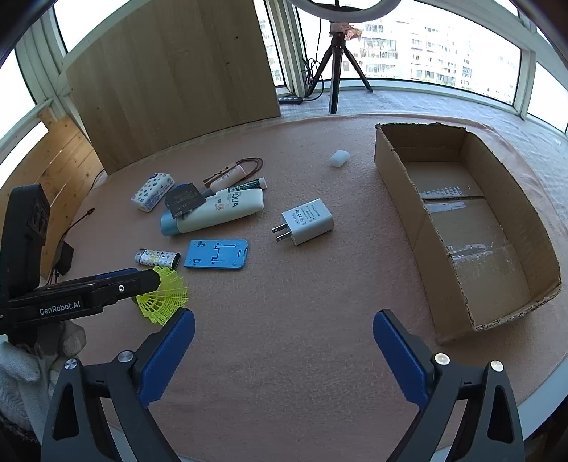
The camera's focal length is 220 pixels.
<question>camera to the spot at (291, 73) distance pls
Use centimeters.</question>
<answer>The spot at (291, 73) sits about 46.4 cm away.</answer>
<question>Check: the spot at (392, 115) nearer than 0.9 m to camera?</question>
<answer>yes</answer>
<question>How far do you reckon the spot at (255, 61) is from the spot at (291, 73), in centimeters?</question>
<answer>Somewhere around 13.4 cm.</answer>
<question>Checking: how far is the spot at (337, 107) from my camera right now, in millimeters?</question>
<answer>It's 438 mm away.</answer>
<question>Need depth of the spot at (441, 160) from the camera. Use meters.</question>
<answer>0.273 m, roughly.</answer>
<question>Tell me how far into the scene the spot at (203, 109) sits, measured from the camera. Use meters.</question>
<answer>Estimated at 0.432 m.</answer>
